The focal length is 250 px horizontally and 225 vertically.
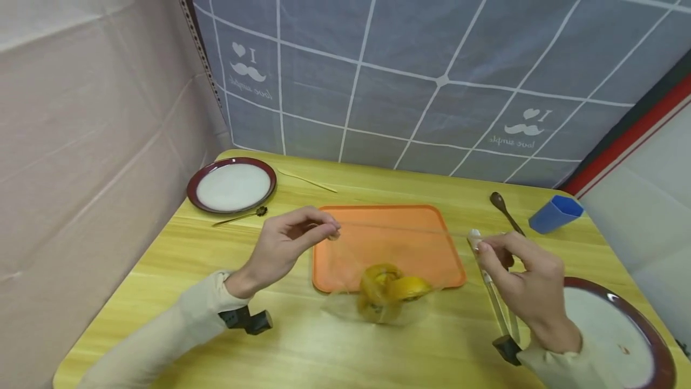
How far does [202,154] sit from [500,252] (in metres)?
0.780

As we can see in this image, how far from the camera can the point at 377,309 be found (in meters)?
0.412

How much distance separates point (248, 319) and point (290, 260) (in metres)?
0.114

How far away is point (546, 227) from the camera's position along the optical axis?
0.556 metres

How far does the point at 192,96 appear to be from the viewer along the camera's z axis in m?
0.668

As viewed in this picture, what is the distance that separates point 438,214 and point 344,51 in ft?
1.406

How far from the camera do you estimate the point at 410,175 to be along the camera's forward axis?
0.693m

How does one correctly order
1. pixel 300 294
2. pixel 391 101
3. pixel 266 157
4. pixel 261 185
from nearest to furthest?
1. pixel 300 294
2. pixel 391 101
3. pixel 261 185
4. pixel 266 157

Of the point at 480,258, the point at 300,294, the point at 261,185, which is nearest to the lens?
the point at 480,258

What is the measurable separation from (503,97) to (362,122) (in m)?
0.287

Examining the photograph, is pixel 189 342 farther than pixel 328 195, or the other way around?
pixel 328 195

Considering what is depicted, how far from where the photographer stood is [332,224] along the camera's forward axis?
0.929ft

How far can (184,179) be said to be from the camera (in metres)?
0.627

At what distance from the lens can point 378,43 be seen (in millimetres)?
428

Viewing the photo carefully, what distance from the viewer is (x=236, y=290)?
286mm

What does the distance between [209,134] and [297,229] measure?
2.085ft

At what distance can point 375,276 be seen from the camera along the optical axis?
0.382 m

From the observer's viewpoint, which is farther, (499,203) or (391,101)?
(499,203)

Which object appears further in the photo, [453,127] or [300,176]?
[300,176]

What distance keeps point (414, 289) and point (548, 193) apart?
58.0 centimetres

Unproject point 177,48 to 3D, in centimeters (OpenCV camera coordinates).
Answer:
(-39.1, -37.2, 58.1)

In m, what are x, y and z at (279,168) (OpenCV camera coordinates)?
(-0.181, -0.076, 0.678)

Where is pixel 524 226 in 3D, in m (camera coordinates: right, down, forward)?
(0.420, 0.086, 0.595)
